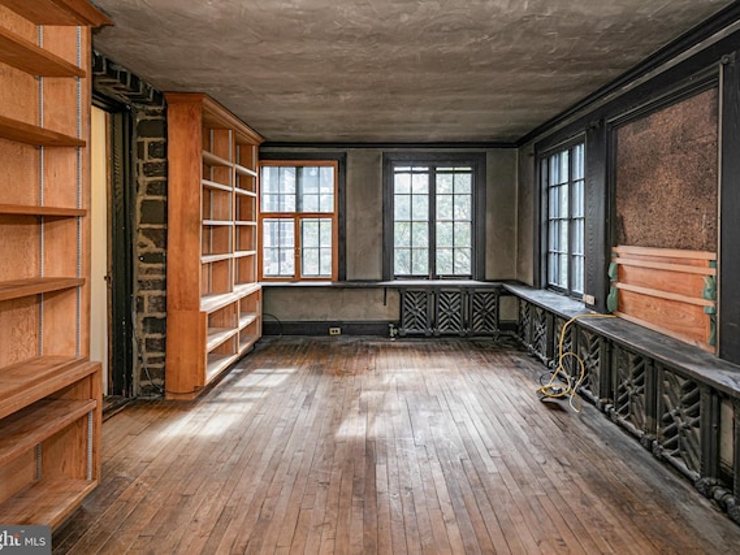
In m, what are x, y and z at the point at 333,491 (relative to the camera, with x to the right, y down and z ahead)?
(-0.21, 1.23, 3.25)

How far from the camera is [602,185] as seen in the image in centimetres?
515

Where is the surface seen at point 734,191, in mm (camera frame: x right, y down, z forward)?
(2079, -490, 3214)

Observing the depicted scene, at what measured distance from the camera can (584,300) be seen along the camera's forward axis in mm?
5672

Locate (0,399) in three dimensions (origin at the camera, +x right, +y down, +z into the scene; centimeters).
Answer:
(-157, 52, 244)

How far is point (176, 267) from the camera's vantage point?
511 cm

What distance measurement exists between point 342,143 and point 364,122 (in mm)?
1458

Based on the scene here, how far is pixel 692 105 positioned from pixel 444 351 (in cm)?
417

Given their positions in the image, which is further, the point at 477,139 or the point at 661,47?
the point at 477,139

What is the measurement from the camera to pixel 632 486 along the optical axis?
329cm

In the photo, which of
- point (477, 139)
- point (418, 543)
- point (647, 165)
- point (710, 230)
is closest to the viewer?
point (418, 543)

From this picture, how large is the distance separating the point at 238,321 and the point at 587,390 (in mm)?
3725

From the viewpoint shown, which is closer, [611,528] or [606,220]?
[611,528]

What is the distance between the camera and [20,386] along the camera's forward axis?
2.60 meters

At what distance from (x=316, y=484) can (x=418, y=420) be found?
1344 millimetres

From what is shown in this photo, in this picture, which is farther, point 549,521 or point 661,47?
point 661,47

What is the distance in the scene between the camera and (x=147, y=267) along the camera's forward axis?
515cm

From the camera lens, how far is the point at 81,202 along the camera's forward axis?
306cm

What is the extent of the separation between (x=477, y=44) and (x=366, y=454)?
9.37 feet

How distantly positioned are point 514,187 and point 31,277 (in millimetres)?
6607

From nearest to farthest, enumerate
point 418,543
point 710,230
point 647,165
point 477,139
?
point 418,543, point 710,230, point 647,165, point 477,139

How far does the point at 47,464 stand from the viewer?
3.11m

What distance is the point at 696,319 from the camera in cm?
377
